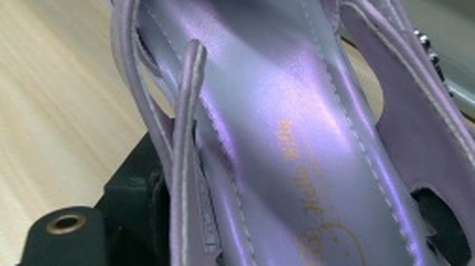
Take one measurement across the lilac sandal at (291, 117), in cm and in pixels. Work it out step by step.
Actual size ~ 5.4 cm
Opposite edges: (158, 151), (438, 82)
Apparent size = sqrt((438 - 158)**2 + (151 - 82)**2) = 288 px
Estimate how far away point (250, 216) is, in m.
0.082
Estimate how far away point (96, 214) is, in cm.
6.8
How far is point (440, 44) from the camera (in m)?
0.221
